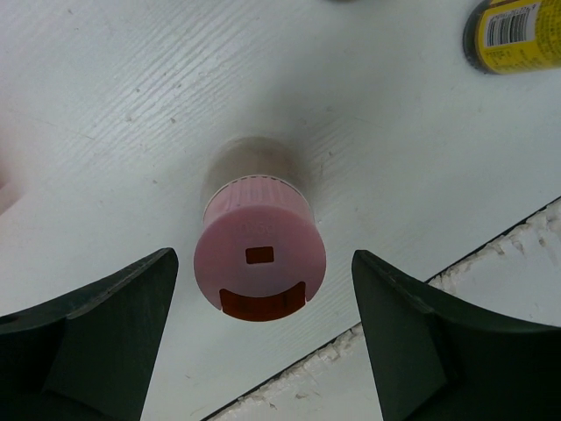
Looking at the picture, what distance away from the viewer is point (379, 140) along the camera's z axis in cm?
21.1

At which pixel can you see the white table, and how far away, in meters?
(394, 115), 0.206 meters

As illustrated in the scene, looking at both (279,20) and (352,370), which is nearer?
(279,20)

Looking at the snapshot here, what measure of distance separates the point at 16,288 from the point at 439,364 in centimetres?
25.9

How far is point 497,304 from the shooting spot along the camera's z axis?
0.261 metres

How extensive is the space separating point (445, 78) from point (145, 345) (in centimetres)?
21.0

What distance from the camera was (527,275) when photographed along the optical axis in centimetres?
25.4

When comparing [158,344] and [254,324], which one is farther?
[254,324]

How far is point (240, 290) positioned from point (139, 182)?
122 millimetres

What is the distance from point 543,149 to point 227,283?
22.8 cm

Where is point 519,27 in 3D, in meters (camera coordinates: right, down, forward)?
(0.112, -0.087, 0.157)

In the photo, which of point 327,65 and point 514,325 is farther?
point 327,65

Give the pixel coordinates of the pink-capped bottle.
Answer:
(259, 264)

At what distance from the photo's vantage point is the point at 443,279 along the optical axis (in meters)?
0.251

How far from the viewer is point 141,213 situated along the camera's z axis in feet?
0.703

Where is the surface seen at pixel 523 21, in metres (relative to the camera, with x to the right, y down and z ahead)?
(0.112, -0.088, 0.154)

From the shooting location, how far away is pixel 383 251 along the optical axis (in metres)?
0.238

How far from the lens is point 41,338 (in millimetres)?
67

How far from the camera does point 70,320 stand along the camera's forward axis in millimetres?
76
